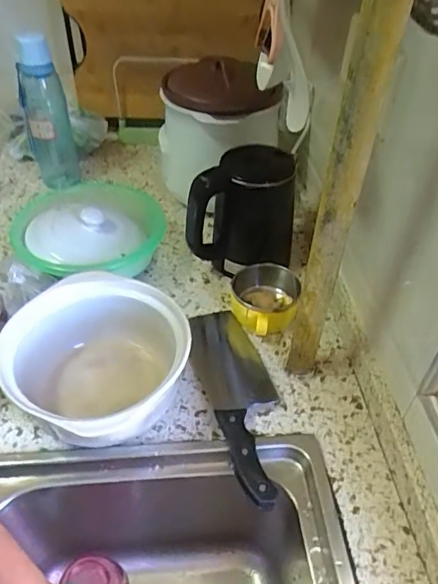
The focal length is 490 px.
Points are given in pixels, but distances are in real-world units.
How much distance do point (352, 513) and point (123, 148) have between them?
2.790 ft

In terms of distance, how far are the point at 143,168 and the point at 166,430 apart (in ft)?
1.964

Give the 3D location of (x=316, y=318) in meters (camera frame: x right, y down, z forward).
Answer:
(0.111, 0.031, 0.562)

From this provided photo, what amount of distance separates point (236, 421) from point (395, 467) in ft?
0.587

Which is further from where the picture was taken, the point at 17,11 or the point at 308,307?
the point at 17,11

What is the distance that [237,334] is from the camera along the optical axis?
692 millimetres

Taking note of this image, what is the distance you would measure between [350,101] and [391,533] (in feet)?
1.337

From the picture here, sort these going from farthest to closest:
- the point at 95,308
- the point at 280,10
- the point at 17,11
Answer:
1. the point at 17,11
2. the point at 95,308
3. the point at 280,10

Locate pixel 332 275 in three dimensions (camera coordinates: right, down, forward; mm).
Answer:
(117, -17, 507)

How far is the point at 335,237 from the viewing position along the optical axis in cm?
46.4

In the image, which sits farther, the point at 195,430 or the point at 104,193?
the point at 104,193

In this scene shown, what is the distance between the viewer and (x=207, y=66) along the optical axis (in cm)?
85.2

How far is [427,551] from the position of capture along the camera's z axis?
45.7 cm

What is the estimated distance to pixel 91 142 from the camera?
0.985 metres

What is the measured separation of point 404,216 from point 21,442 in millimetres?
550

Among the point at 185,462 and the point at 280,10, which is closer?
the point at 280,10

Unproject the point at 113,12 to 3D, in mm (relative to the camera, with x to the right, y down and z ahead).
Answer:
(-200, -528, 959)

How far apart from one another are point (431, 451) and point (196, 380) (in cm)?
28.4

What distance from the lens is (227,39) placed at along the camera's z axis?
93.7 centimetres

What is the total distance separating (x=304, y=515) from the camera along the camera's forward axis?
0.506m

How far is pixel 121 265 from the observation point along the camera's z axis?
0.706 m

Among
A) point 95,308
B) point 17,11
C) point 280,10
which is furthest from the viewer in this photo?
point 17,11

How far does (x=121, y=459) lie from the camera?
537mm
